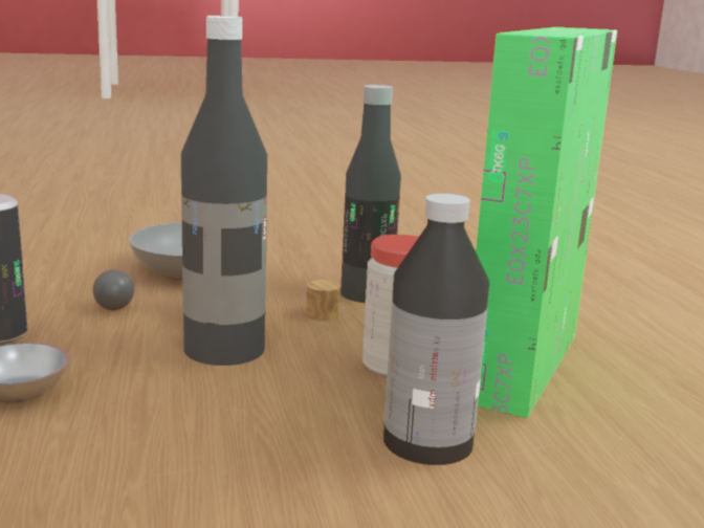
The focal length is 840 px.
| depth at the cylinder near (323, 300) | 86 centimetres |
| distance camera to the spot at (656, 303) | 97 centimetres |
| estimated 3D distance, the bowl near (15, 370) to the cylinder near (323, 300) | 31 centimetres |
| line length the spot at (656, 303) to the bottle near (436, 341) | 48 centimetres |
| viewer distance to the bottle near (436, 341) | 59 centimetres |
